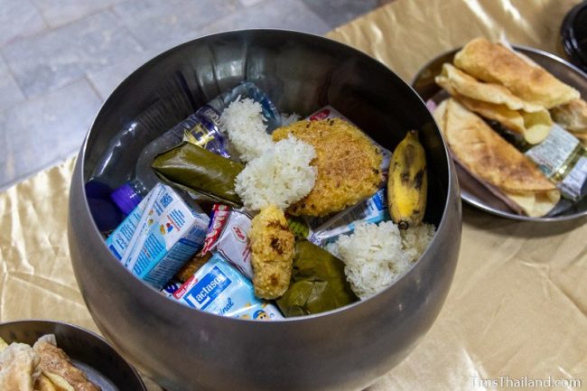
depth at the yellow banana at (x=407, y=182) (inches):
30.5
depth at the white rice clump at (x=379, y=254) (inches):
28.7
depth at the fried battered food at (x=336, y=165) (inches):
30.5
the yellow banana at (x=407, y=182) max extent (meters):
0.095
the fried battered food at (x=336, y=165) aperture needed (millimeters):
105
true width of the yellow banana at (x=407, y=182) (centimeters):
3.8
